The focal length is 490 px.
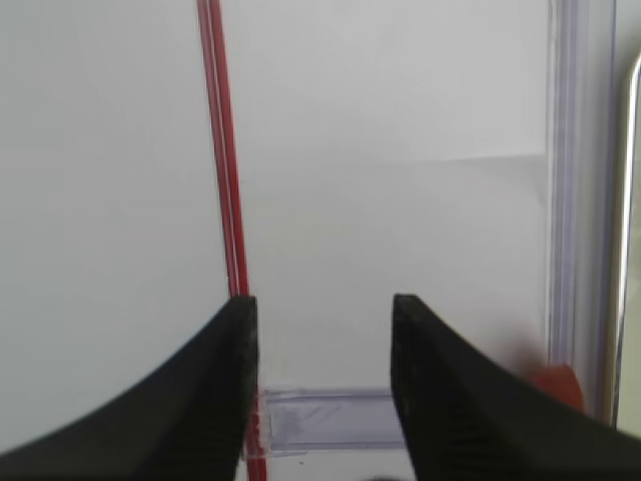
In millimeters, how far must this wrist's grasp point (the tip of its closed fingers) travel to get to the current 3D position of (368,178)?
135

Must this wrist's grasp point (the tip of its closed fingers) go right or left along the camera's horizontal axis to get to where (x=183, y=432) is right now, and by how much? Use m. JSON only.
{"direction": "left", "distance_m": 0.019}

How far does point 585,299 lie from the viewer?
0.242 meters

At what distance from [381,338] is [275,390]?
67 mm

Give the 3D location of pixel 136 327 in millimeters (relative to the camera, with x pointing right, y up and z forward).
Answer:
(-103, -61, 274)

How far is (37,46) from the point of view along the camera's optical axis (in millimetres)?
245

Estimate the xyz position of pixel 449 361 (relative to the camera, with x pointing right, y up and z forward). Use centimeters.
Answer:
(2.2, -2.5, 8.5)

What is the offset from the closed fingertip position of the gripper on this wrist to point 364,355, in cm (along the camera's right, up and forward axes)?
(2.2, -4.7, 14.5)

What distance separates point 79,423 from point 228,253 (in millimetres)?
194

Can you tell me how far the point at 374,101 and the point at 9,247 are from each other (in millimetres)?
211

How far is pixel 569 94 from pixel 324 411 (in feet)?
0.676

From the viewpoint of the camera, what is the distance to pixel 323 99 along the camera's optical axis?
239mm

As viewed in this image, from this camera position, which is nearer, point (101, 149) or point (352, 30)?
point (352, 30)

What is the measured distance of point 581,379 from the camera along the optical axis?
0.820 ft

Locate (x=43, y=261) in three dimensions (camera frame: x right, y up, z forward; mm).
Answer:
(-152, -24, 270)

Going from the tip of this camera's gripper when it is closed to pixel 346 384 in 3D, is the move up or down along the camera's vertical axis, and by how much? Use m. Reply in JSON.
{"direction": "down", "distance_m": 0.064}

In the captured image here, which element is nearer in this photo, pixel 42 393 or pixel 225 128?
pixel 225 128

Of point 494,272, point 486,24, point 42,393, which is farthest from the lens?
point 42,393

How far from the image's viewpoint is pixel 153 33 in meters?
0.239

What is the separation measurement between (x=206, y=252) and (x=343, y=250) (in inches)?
2.85

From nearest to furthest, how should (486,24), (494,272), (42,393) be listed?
(486,24)
(494,272)
(42,393)

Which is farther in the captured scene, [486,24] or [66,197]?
[66,197]

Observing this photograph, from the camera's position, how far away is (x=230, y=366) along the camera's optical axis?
0.301 ft

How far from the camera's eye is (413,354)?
3.85 inches

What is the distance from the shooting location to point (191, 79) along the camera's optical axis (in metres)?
0.242

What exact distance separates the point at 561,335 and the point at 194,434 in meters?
0.230

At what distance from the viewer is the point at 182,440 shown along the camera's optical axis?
0.202 ft
